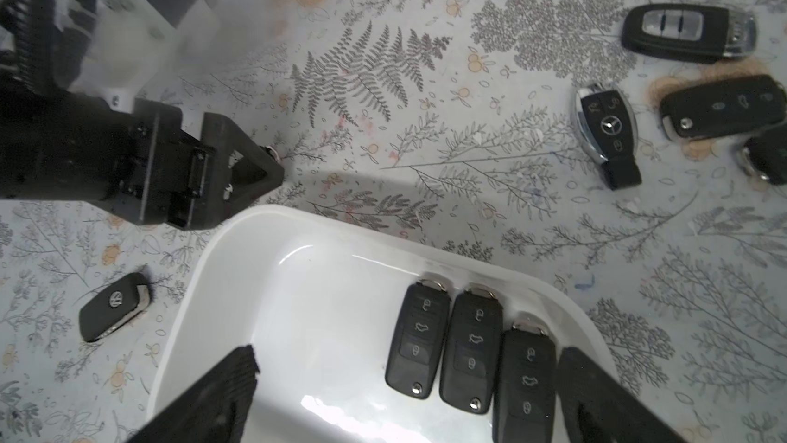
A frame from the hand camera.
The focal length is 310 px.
- lateral/vertical alignment correction for the black key located at (732, 106)
(Unit: cm) Round it.
- Right: 21 cm and up: 4 cm
- Would the hand remain short of the black key located at (732, 106) following a 20 cm forward move along its axis? True or false?
- False
- How much do the fingers need to go left or right to get in line with the car key located at (476, 321) in cm? Round it.
- Right: 4 cm
- From the fingertips, how far forward (along the gripper axis) is the car key located at (476, 321) in cm? Round it.
- 8 cm
